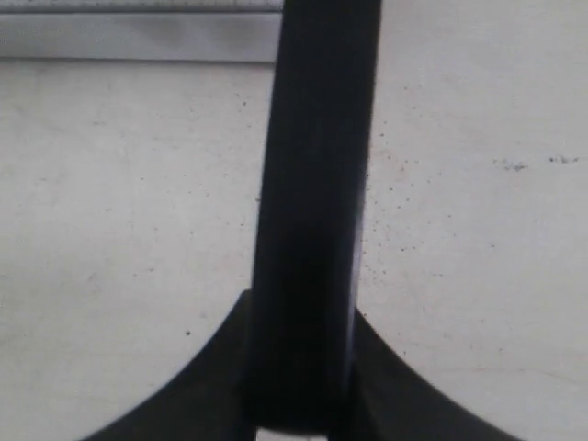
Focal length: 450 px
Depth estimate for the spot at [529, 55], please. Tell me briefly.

Relative to the camera, the spot at [529, 55] sits at a depth of 15.7 cm.

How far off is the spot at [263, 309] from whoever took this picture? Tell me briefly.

The depth of the spot at [263, 309] is 7.1 cm.

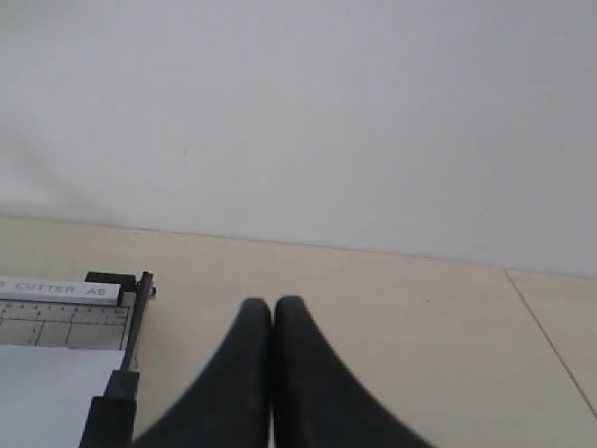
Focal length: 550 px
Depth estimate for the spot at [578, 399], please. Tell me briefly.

Relative to the camera, the spot at [578, 399] sits at a depth of 51.7 cm.

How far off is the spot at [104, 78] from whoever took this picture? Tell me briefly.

The depth of the spot at [104, 78] is 49.5 cm.

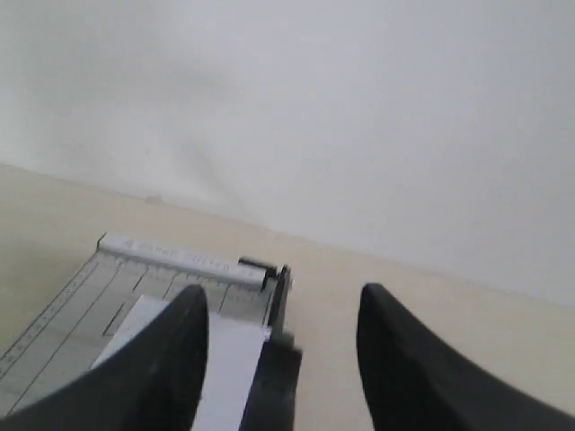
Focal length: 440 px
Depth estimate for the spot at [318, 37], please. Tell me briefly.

Relative to the camera, the spot at [318, 37] sits at a depth of 46.1 cm.

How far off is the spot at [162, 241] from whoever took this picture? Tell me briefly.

The depth of the spot at [162, 241] is 52.3 cm.

